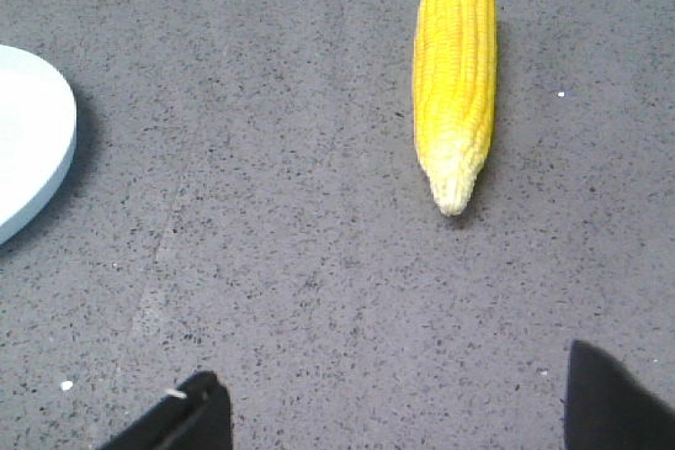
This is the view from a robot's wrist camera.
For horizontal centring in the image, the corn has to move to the left.
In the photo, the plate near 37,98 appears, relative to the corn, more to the left.
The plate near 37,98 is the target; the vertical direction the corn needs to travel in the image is down.
